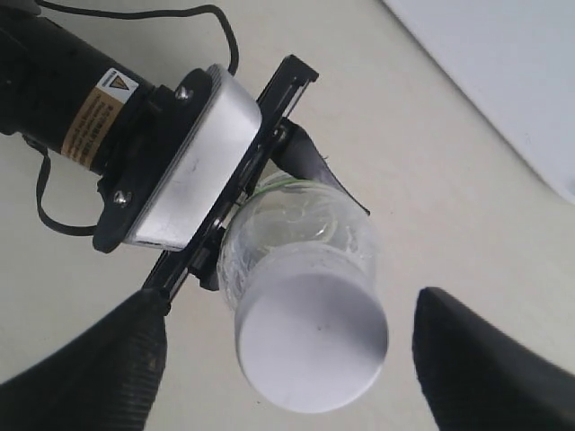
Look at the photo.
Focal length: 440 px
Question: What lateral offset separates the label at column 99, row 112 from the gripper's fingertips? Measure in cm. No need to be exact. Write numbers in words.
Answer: Left by nine centimetres.

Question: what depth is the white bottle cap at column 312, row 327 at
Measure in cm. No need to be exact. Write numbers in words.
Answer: Eleven centimetres.

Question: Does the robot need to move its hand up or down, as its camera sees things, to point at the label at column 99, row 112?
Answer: Up.

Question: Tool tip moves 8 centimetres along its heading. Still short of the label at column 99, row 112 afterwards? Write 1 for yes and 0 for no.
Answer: 1

